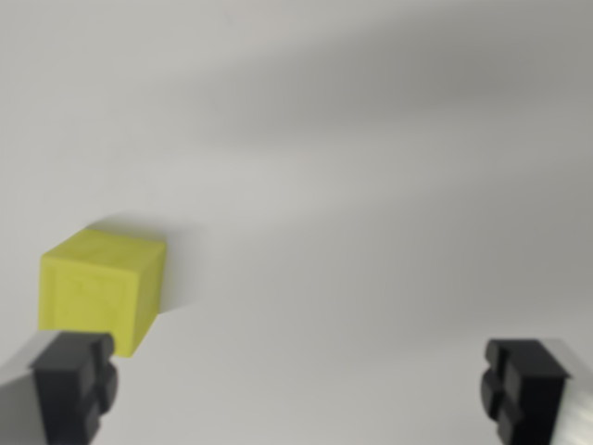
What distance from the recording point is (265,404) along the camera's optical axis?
334mm

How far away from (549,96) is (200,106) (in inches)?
8.10

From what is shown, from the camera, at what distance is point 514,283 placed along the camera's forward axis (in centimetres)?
30.5

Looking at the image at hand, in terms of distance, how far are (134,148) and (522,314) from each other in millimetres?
270

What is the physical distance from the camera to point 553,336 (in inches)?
12.32

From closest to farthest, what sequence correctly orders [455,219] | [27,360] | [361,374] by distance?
[27,360], [455,219], [361,374]

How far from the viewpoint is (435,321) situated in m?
0.314

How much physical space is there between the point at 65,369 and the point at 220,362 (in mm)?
250

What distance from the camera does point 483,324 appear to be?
313 millimetres

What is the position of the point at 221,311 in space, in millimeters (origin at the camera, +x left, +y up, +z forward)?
(55, -59, 317)

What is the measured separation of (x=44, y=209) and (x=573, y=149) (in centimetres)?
33.0

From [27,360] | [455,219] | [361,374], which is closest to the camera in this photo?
[27,360]

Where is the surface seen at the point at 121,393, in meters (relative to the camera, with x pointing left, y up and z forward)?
(0.128, -0.120, 0.334)

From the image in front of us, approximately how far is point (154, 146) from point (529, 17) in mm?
231

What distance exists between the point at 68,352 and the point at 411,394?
28.0 cm

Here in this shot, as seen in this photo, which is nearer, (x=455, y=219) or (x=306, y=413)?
(x=455, y=219)

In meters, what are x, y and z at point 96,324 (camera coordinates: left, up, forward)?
(0.117, -0.057, 0.268)

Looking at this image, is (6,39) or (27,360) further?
(6,39)

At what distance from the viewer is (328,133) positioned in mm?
285

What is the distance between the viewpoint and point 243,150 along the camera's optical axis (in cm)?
28.9

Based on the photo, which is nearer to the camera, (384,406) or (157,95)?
(157,95)

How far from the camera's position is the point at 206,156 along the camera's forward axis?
0.291 m

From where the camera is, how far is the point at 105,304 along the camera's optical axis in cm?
26.5
